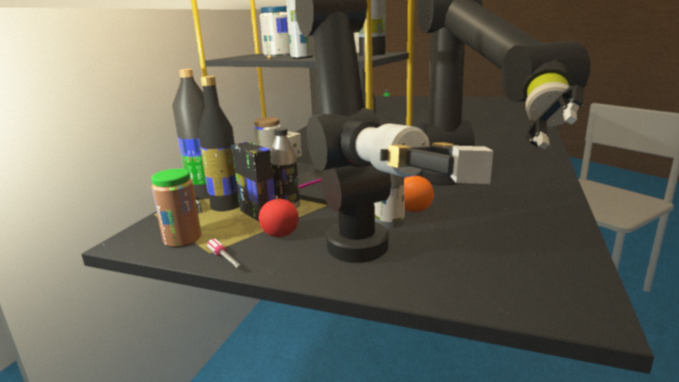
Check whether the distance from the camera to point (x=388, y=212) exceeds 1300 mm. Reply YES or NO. NO.
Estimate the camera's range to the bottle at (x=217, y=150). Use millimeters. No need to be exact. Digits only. 959
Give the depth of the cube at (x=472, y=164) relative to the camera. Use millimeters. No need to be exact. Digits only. 464
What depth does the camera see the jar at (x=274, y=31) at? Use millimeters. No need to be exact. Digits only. 1063
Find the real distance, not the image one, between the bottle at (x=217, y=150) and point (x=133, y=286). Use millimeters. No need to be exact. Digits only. 698
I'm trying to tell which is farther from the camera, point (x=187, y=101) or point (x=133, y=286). point (x=133, y=286)
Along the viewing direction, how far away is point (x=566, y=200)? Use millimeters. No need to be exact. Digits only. 991
